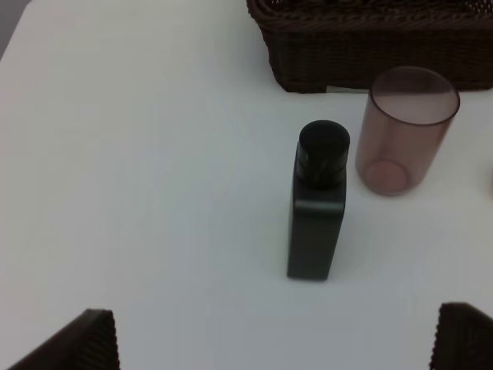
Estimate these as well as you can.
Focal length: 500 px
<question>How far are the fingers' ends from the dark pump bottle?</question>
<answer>About 19.0 cm.</answer>
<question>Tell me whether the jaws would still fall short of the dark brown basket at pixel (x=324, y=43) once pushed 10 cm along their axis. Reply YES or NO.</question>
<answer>YES</answer>
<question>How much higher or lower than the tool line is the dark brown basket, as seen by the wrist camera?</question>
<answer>2.9 cm up in the tool frame.</answer>
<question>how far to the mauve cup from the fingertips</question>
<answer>About 31.9 cm straight-line.</answer>
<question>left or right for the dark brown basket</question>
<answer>Right, I think.</answer>
